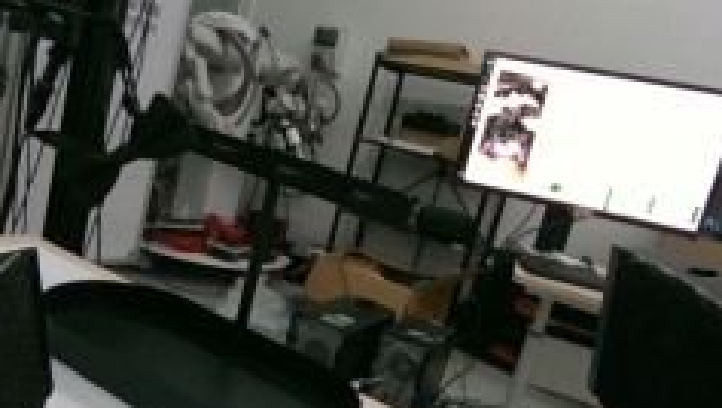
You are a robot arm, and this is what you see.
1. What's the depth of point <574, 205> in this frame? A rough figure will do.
181 cm
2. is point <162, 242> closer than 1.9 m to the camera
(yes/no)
No
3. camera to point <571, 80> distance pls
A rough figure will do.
179 cm
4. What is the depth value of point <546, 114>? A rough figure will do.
181 cm
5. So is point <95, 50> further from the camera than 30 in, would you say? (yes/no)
Yes
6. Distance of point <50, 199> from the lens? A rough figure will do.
148 cm
